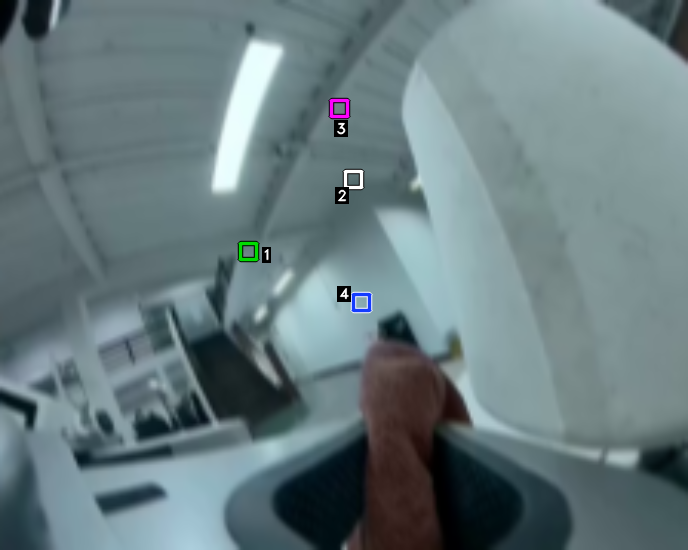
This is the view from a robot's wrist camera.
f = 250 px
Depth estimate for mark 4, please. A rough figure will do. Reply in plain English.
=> The camera is 4.1 metres from mark 4.
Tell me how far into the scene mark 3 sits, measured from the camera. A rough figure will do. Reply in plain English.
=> Depth: 2.2 metres.
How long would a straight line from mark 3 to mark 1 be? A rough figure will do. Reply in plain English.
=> Just about 2.2 metres.
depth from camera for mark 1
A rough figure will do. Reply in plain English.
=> 3.5 metres.
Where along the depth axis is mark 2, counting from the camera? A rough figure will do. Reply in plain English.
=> About 3.5 metres from the camera.
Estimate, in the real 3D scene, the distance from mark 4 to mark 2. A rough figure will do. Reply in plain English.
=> Straight line: 1.9 metres.
